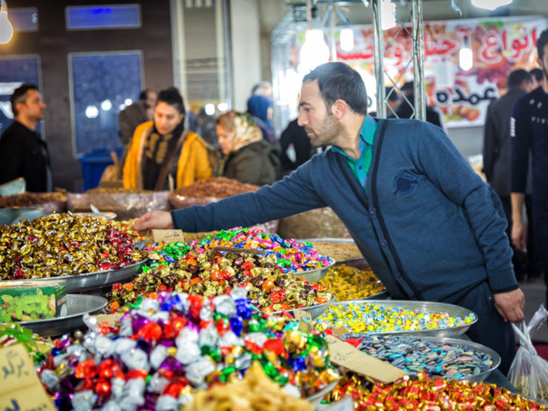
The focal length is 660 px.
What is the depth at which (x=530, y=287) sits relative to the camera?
6110 millimetres

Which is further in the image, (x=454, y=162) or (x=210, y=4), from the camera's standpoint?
(x=210, y=4)

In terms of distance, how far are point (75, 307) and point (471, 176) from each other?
1.31 metres

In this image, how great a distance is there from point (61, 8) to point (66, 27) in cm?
29

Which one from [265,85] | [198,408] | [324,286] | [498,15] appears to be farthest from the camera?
[498,15]

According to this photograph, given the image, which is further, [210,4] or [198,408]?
[210,4]

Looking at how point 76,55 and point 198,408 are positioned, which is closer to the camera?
point 198,408

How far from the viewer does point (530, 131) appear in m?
3.58

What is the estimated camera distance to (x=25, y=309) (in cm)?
147

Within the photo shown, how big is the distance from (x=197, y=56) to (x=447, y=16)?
3.86 meters

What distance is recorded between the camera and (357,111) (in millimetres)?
2254

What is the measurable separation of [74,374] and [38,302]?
443mm

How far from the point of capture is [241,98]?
34.8ft

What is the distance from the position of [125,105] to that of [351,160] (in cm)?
832

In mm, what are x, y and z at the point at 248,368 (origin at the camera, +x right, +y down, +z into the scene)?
(-40, 258, 1046)

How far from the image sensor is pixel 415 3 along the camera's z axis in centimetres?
317

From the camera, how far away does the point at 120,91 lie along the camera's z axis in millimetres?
10073

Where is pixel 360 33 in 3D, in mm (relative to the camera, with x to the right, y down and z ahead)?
(1230, -2435, 9350)

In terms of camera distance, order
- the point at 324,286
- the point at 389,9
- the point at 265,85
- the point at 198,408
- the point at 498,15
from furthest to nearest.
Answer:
the point at 498,15
the point at 265,85
the point at 389,9
the point at 324,286
the point at 198,408

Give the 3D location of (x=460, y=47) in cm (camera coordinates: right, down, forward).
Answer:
(266, -225, 941)

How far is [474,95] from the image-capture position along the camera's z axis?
31.0 feet

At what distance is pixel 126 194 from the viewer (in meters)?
3.78

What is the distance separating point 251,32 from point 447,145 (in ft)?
29.2
